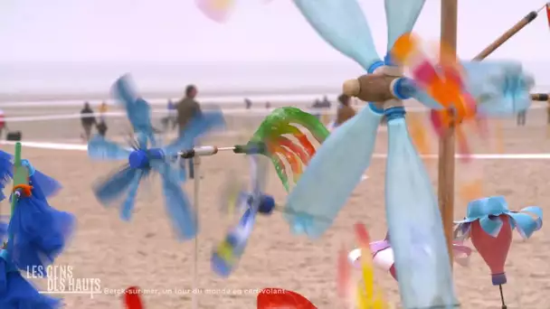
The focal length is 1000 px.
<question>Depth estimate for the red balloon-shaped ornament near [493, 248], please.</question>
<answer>2.63 m</answer>
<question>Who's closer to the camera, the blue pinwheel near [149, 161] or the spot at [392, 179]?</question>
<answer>the spot at [392, 179]</answer>
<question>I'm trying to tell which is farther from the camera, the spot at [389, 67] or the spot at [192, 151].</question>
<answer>the spot at [192, 151]</answer>
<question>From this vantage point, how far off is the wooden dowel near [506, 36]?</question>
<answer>2.26 m</answer>
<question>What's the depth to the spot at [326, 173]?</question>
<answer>2.11 m</answer>
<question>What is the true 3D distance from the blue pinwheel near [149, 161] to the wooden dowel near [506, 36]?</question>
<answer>0.87 m</answer>
